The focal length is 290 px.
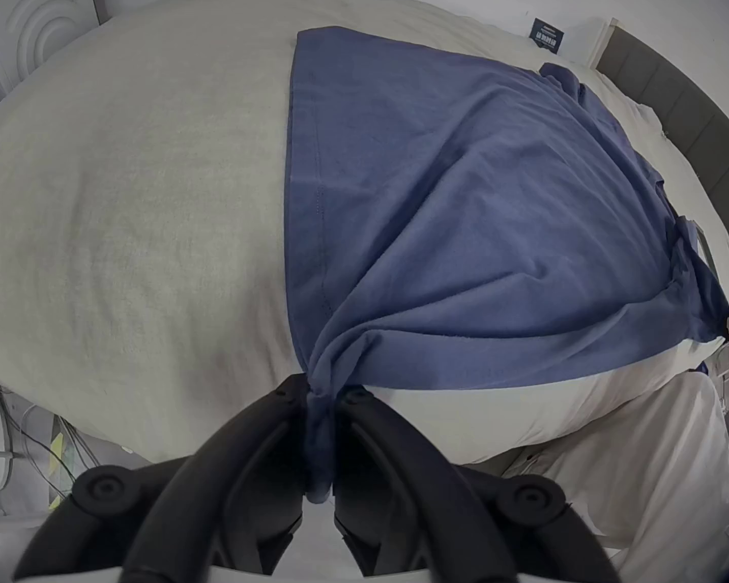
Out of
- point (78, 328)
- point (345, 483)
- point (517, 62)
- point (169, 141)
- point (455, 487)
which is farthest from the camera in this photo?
point (517, 62)

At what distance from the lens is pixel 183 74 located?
0.693 ft

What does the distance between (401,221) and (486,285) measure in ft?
0.206

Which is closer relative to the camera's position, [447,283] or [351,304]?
[351,304]

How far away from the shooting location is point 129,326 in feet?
0.374

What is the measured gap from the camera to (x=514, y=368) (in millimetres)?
146

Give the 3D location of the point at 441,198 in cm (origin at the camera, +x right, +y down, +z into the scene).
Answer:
(5.0, -5.8, 17.3)

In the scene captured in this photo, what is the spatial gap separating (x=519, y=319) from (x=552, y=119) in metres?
0.322

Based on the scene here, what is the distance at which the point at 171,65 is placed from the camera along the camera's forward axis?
219mm

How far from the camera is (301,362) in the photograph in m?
0.131

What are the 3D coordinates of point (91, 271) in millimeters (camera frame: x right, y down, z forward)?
(-158, -7, 117)

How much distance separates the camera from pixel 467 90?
0.867 ft

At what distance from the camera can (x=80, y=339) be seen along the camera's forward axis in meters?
0.102

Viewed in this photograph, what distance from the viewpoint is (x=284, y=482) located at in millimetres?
73

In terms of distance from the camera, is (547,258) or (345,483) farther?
(547,258)

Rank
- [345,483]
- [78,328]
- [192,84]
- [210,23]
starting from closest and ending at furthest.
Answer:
[345,483] < [78,328] < [192,84] < [210,23]

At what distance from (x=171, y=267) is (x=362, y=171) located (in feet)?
0.441

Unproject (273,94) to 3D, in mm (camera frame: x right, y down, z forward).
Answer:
(-78, -177, 208)

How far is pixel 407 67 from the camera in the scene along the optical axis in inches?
10.19

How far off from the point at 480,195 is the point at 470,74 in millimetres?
243

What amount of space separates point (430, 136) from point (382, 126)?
0.039 metres

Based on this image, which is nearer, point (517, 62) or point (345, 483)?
point (345, 483)

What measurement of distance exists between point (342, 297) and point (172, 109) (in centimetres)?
23.3
